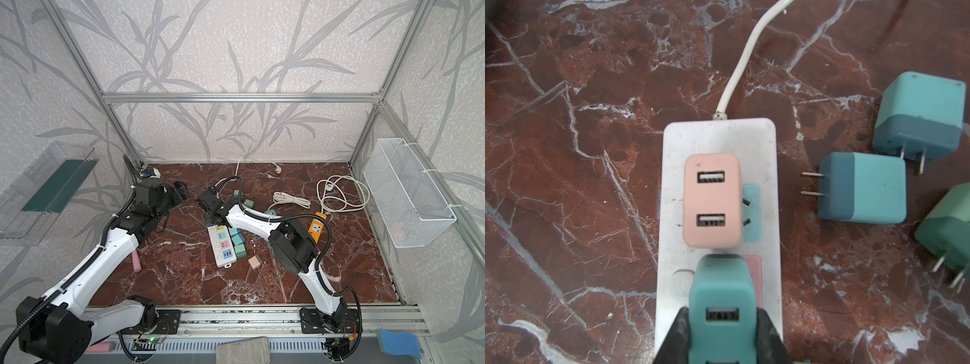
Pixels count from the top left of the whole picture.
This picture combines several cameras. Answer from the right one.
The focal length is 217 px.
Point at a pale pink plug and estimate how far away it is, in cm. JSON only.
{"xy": [712, 200], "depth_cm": 9.5}
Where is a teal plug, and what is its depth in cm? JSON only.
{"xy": [720, 290], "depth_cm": 8.2}
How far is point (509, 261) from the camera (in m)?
0.185
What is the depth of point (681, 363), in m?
0.062
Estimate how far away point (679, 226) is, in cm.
13.9
